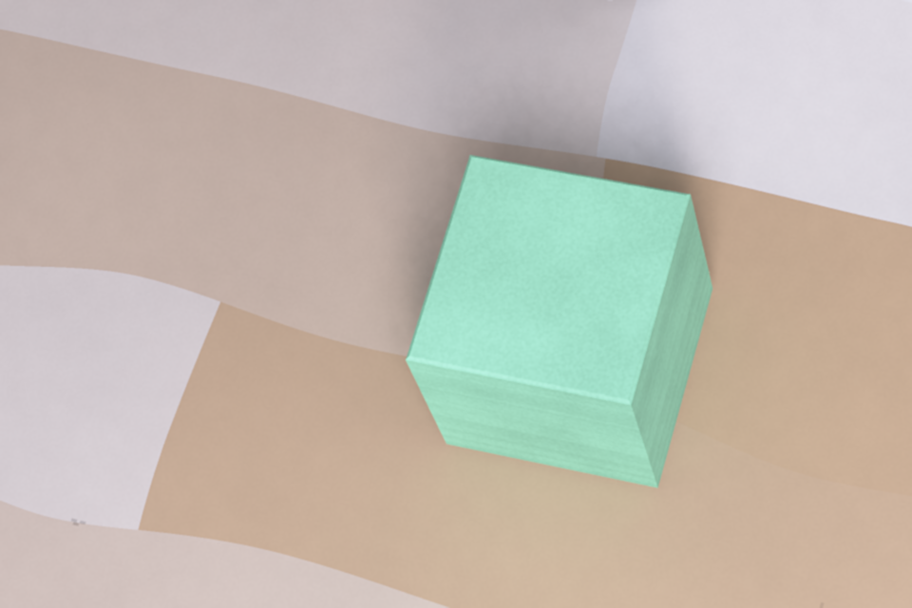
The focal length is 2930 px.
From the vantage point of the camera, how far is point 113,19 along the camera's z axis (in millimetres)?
689

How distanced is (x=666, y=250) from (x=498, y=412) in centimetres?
4.9

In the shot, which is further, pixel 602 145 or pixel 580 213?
pixel 602 145

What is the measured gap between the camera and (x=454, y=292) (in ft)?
1.937

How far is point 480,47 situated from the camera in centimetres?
66.8

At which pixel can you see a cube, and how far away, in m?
(562,319), 0.584 m

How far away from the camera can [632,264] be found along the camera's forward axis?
586 millimetres

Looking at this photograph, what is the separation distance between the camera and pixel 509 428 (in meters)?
0.607

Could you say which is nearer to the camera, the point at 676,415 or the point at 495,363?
the point at 495,363

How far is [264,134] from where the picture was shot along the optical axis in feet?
2.193

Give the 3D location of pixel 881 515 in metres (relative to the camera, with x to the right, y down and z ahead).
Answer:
(0.088, 0.044, 0.604)

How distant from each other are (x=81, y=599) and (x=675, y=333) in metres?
0.141

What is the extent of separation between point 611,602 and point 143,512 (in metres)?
0.105

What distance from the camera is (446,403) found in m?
0.604

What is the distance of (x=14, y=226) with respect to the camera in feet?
2.199

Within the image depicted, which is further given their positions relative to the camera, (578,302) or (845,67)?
(845,67)

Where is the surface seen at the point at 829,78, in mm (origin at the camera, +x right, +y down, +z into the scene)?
(83, -50, 649)

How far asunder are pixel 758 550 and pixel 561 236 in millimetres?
78
